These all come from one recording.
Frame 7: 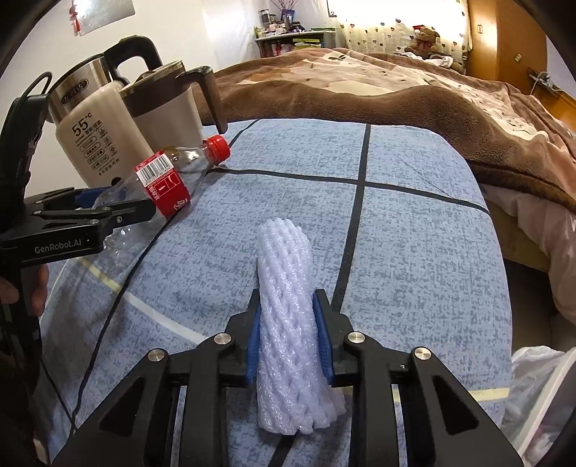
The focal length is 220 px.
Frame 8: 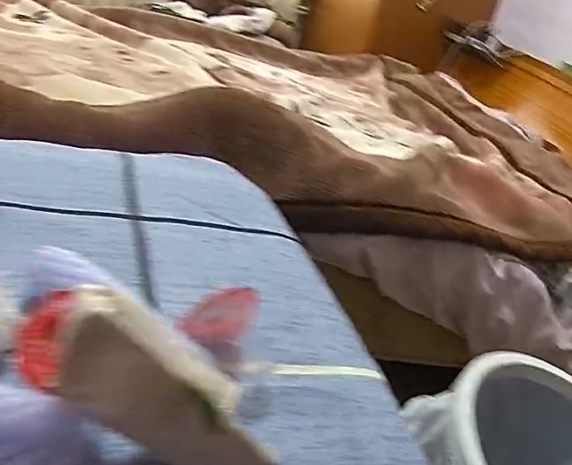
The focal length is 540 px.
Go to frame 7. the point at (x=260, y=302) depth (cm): 10.5
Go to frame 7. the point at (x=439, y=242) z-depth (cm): 13.2
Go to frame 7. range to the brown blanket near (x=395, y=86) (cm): 50.7
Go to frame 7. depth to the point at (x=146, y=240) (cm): 17.8
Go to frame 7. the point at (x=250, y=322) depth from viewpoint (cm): 8.9
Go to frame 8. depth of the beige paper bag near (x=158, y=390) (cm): 16.6
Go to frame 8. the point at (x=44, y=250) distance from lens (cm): 26.1
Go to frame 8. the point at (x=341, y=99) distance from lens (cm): 153.1
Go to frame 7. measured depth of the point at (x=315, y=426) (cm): 6.8
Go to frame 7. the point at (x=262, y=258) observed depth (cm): 11.9
